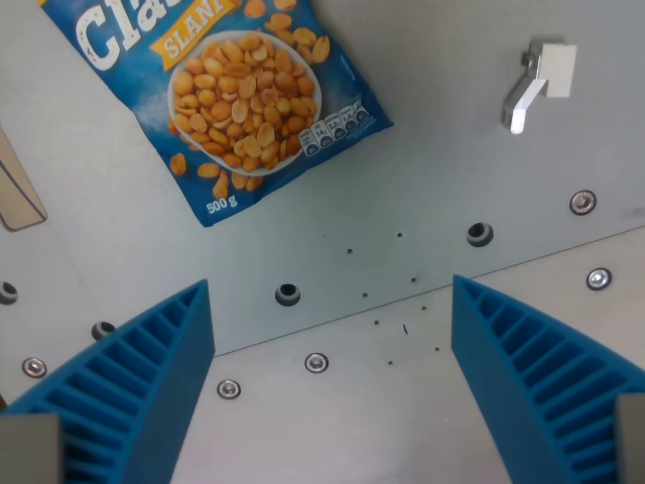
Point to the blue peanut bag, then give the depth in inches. x=237, y=96, 14 inches
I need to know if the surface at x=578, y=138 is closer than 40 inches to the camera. yes
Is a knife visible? no
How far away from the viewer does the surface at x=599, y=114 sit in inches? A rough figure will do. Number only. 15
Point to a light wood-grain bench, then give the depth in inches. not in the image
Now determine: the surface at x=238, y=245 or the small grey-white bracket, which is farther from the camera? surface at x=238, y=245
